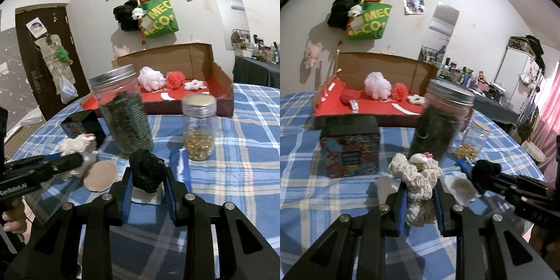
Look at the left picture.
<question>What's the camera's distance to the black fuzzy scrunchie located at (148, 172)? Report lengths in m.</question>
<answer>About 0.100 m</answer>
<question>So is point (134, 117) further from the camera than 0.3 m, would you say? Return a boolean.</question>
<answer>False</answer>
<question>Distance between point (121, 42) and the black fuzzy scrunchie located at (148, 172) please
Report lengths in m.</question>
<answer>About 1.539 m</answer>
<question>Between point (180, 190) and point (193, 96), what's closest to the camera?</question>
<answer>Point (180, 190)</answer>
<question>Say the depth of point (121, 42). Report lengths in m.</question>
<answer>About 1.164 m</answer>
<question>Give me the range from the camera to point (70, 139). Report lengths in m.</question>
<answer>About 0.163 m</answer>
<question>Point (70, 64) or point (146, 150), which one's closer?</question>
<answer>Point (146, 150)</answer>
